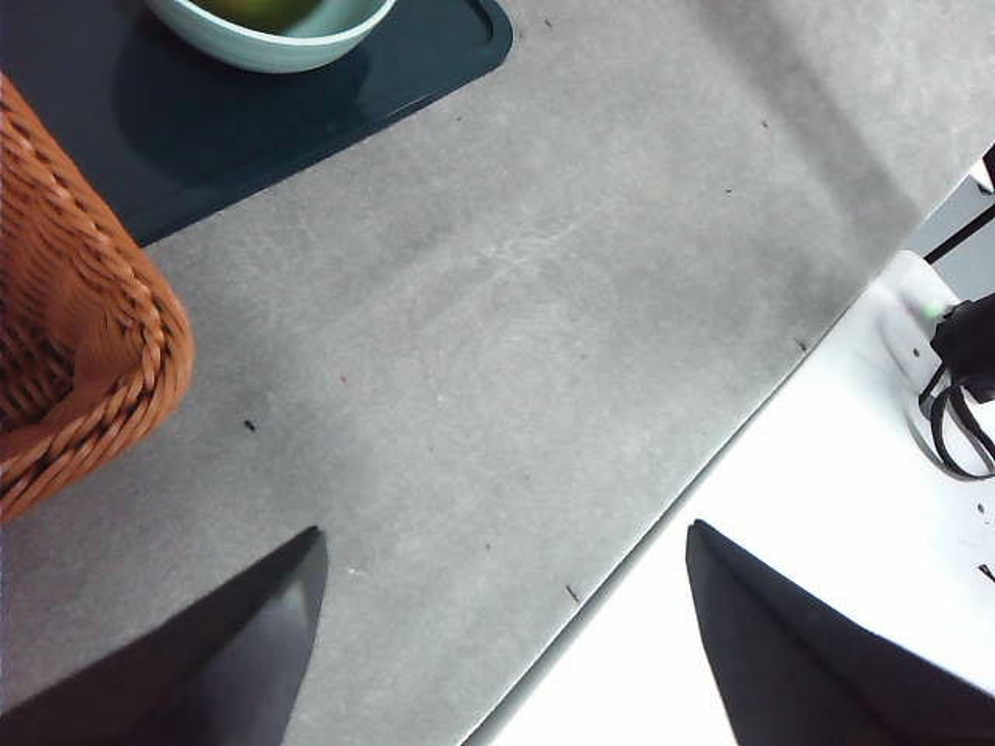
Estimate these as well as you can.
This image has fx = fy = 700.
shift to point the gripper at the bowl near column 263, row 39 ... left: 96 mm, then up: 96 mm
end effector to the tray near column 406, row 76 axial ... 290 mm
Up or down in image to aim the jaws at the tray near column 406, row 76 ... up
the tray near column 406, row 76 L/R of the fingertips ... left
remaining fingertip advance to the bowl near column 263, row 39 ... 197 mm
